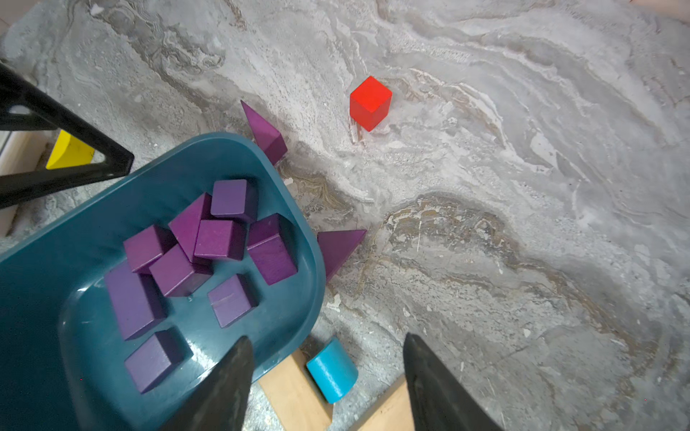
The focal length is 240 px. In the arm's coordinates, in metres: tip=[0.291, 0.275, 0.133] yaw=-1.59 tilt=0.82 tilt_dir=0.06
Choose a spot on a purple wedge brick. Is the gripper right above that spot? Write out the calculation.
Purple wedge brick: at (180, 276)
Spot straight below the gripper: (343, 326)
Gap right in the image ≈ -0.134 m
Gap up in the image ≈ 0.036 m
Image right, in the arm's axes = (cos(yaw), sin(yaw)) = (cos(-1.59), sin(-1.59)) = (-0.019, -1.000)
Image up, in the arm's axes = (-sin(yaw), cos(yaw)) = (1.000, -0.019)
Move = gap right × image right + gap up × image up = -0.134 × (-0.019, -1.000) + 0.036 × (1.000, -0.019) = (0.039, 0.133) m
New position = tip + move = (0.291, 0.275) + (0.039, 0.133) = (0.330, 0.408) m
Distance to move = √(0.039² + 0.133²) = 0.139 m
Lined up (within 0.02 m)? 0.139 ≥ 0.02, so no
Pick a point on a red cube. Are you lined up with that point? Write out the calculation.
Red cube: at (370, 97)
Spot straight below the gripper: (343, 326)
Gap right in the image ≈ 0.029 m
Gap up in the image ≈ 0.192 m
Image right, in the arm's axes = (cos(yaw), sin(yaw)) = (cos(-1.59), sin(-1.59)) = (-0.019, -1.000)
Image up, in the arm's axes = (-sin(yaw), cos(yaw)) = (1.000, -0.019)
Move = gap right × image right + gap up × image up = 0.029 × (-0.019, -1.000) + 0.192 × (1.000, -0.019) = (0.191, -0.033) m
New position = tip + move = (0.291, 0.275) + (0.191, -0.033) = (0.482, 0.242) m
Distance to move = √(0.191² + (-0.033)²) = 0.194 m
Lined up (within 0.02 m)? 0.194 ≥ 0.02, so no
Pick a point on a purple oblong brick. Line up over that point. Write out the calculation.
Purple oblong brick: at (140, 313)
Spot straight below the gripper: (343, 326)
Gap right in the image ≈ -0.174 m
Gap up in the image ≈ 0.009 m
Image right, in the arm's axes = (cos(yaw), sin(yaw)) = (cos(-1.59), sin(-1.59)) = (-0.019, -1.000)
Image up, in the arm's axes = (-sin(yaw), cos(yaw)) = (1.000, -0.019)
Move = gap right × image right + gap up × image up = -0.174 × (-0.019, -1.000) + 0.009 × (1.000, -0.019) = (0.012, 0.174) m
New position = tip + move = (0.291, 0.275) + (0.012, 0.174) = (0.303, 0.449) m
Distance to move = √(0.012² + 0.174²) = 0.174 m
Already lined up (within 0.02 m)? 0.174 ≥ 0.02, so no
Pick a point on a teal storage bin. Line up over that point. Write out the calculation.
Teal storage bin: at (65, 385)
Spot straight below the gripper: (343, 326)
Gap right in the image ≈ -0.234 m
Gap up in the image ≈ -0.046 m
Image right, in the arm's axes = (cos(yaw), sin(yaw)) = (cos(-1.59), sin(-1.59)) = (-0.019, -1.000)
Image up, in the arm's axes = (-sin(yaw), cos(yaw)) = (1.000, -0.019)
Move = gap right × image right + gap up × image up = -0.234 × (-0.019, -1.000) + (-0.046) × (1.000, -0.019) = (-0.042, 0.235) m
New position = tip + move = (0.291, 0.275) + (-0.042, 0.235) = (0.249, 0.510) m
Distance to move = √((-0.042)² + 0.235²) = 0.239 m
Already lined up (within 0.02 m)? 0.239 ≥ 0.02, so no
